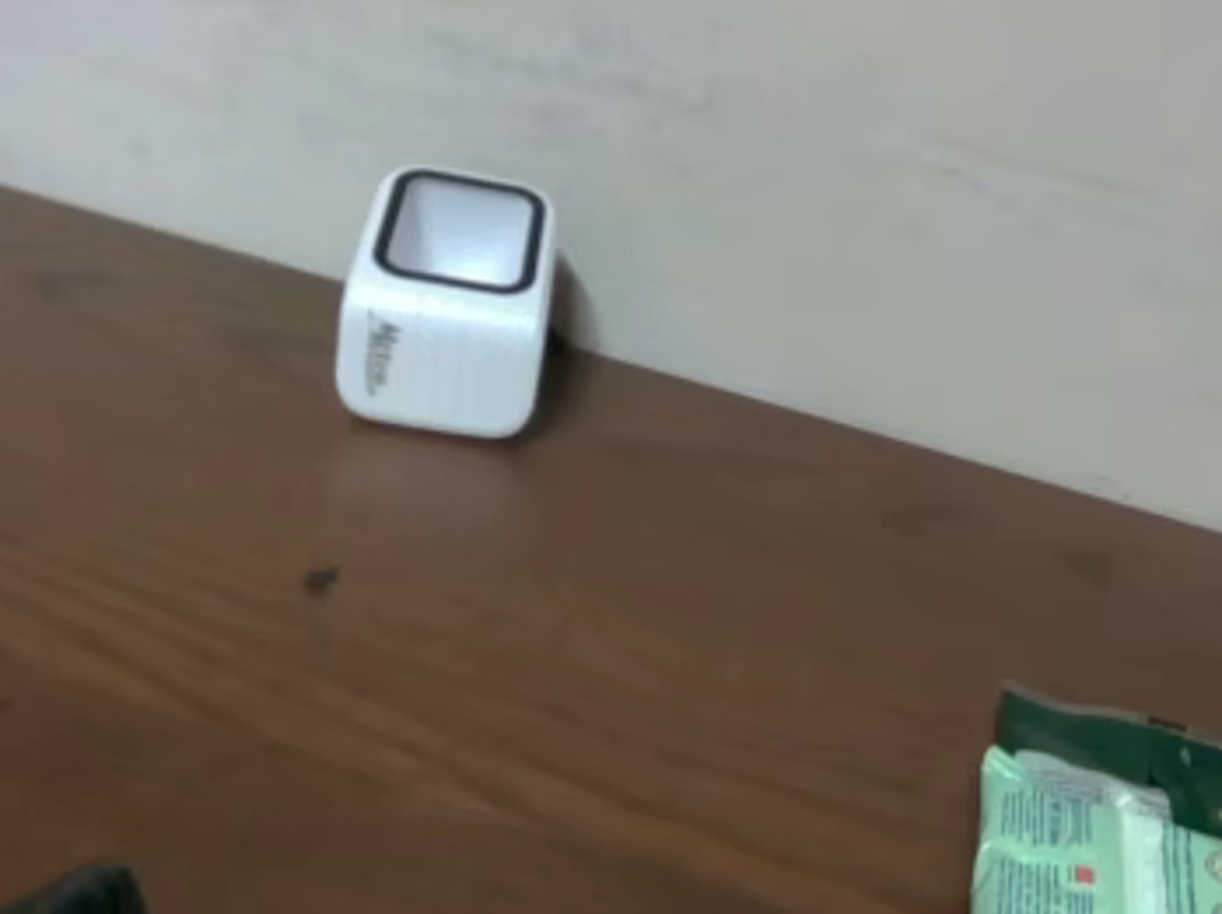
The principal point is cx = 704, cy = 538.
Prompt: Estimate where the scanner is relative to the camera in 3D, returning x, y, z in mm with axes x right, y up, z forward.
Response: -108, 101, 491

